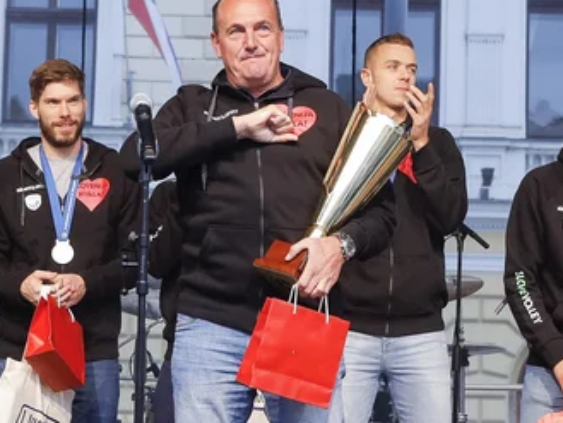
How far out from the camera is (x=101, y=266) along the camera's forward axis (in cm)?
440

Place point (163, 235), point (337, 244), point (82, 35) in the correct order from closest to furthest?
1. point (337, 244)
2. point (163, 235)
3. point (82, 35)

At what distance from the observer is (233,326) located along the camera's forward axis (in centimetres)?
335

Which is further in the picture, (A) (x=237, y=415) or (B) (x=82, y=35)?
(B) (x=82, y=35)

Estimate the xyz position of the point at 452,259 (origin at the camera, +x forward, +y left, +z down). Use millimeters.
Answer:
(9657, -1117, 313)

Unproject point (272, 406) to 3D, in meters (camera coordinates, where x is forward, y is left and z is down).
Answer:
(3.40, 0.02, 0.45)

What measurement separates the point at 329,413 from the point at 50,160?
5.24ft

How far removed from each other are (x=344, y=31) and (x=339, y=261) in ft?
18.5

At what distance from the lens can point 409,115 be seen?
3.96m

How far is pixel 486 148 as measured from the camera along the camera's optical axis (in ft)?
31.1

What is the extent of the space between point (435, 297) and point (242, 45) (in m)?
1.29

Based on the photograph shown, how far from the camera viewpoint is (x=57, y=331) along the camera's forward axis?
410cm

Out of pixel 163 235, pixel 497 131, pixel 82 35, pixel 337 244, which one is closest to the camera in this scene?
pixel 337 244

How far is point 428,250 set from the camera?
4453 mm

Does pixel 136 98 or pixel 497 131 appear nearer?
pixel 136 98

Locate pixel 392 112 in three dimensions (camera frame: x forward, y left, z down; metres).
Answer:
(4.02, -0.30, -0.27)

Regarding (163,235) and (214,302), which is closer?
(214,302)

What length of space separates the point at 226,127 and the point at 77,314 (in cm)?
128

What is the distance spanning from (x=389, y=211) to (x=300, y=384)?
1.86 ft

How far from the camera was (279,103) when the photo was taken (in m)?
3.51

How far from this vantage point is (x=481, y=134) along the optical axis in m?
9.48

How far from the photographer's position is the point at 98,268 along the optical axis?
14.4 ft

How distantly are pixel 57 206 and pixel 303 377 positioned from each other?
1.48 metres
